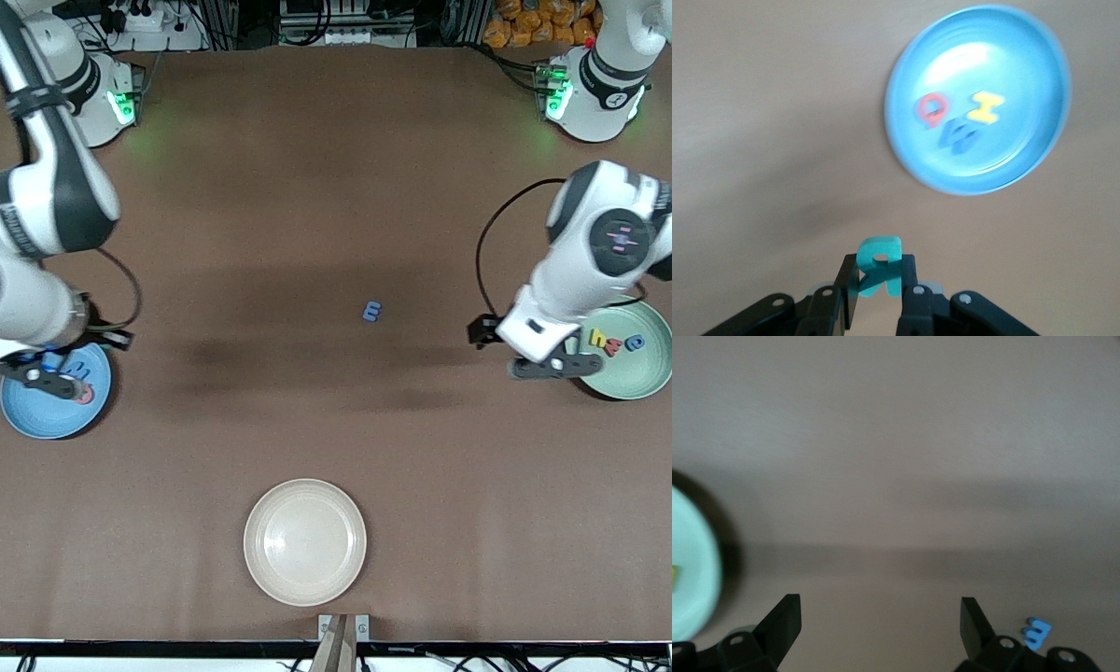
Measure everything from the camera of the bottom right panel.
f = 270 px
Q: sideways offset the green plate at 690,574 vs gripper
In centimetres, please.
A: Left: 20.6 cm.
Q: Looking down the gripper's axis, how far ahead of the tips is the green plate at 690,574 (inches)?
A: Roughly 4.5 in.
